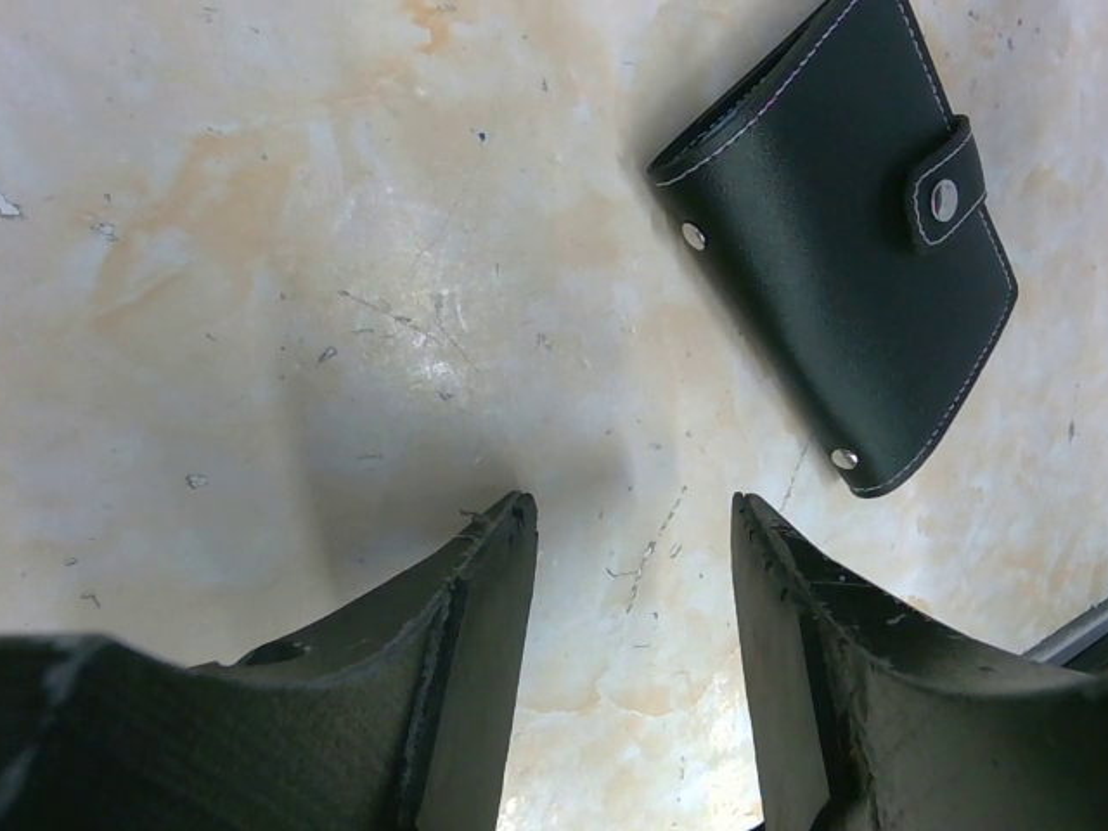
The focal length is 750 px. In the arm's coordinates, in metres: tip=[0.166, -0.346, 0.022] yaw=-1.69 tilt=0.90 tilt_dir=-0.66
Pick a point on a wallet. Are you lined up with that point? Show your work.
Wallet: at (821, 186)
Where the gripper would land if lowered vertically: (587, 496)
Error right in the image ≈ 0.046 m
Error up in the image ≈ 0.067 m
Image right, in the arm's axes = (cos(yaw), sin(yaw)) = (cos(-1.69), sin(-1.69)) = (-0.119, -0.993)
Image up, in the arm's axes = (-sin(yaw), cos(yaw)) = (0.993, -0.119)
Move = error right × image right + error up × image up = 0.046 × (-0.119, -0.993) + 0.067 × (0.993, -0.119) = (0.061, -0.054) m
Goal = tip + move = (0.166, -0.346) + (0.061, -0.054) = (0.227, -0.400) m
Length of the move = √(0.061² + (-0.054)²) = 0.081 m
Lined up (within 0.02 m)? 0.081 ≥ 0.02, so no
